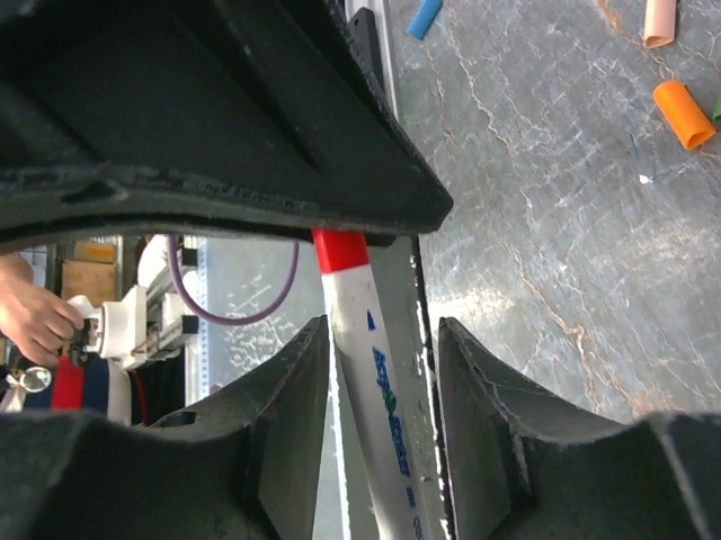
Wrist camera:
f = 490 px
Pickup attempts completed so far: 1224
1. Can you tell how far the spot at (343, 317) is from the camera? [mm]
118mm
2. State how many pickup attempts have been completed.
1224 pickup attempts
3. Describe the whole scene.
Dark gripper parts fill the top and bottom of the view, with a long white object with a red end and blue markings between them. Behind it is a grey veined surface with a few small coloured cylinders lying on it. At the left, a person's hand is next to some white equipment, near a curved purple cable.
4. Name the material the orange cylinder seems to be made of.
Plastic, it seems
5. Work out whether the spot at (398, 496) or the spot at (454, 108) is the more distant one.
the spot at (454, 108)
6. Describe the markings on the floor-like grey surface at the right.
It is mottled grey with thin, irregular vein-like lines running across it.
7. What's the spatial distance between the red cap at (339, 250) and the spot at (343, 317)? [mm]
16mm
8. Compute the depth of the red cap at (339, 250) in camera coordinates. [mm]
118mm
